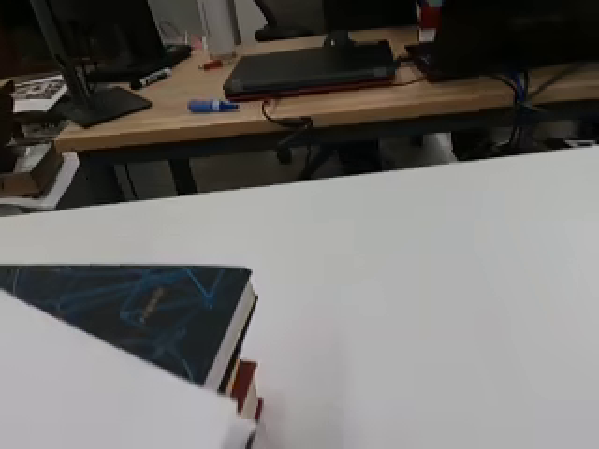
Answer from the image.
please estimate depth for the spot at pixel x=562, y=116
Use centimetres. 107.5 centimetres.
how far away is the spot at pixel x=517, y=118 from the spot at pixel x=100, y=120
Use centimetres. 83.5 centimetres.
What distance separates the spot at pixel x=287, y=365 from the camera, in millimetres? 411 millimetres.
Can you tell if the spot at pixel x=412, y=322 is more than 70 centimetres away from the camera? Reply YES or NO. NO.
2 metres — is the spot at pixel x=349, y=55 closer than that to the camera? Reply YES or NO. YES.
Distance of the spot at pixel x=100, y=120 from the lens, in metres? 1.195 metres.
